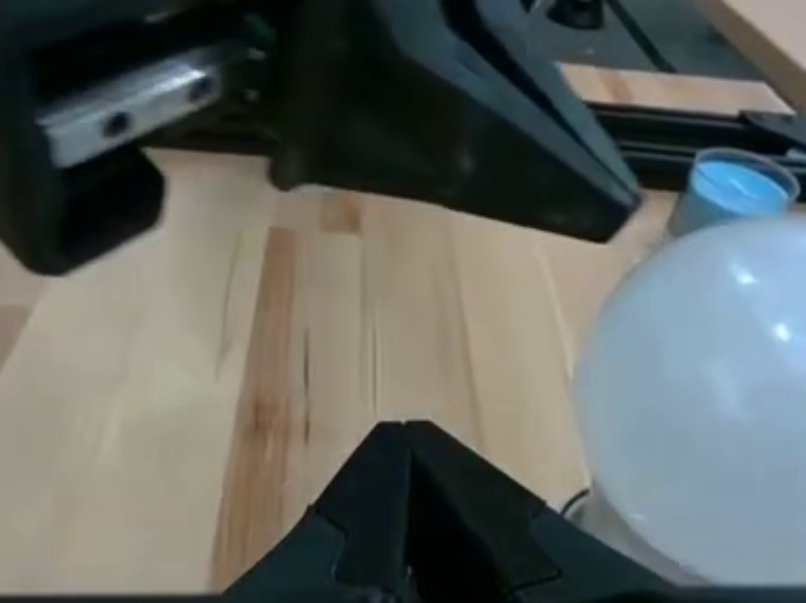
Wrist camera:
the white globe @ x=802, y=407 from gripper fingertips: 5.9cm
